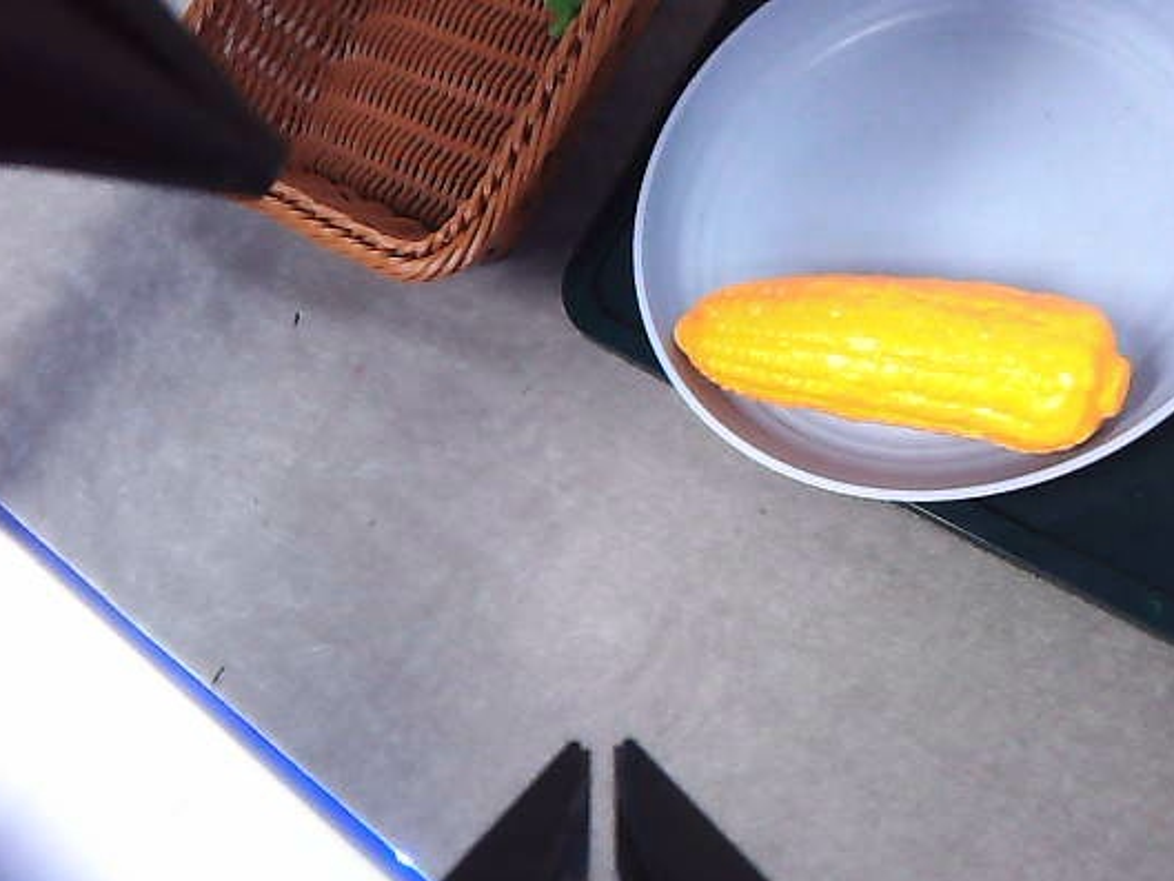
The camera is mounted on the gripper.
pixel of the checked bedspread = Checked bedspread not found.
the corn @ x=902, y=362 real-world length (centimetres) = 13.2
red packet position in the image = Not found.
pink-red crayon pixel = Not in this picture.
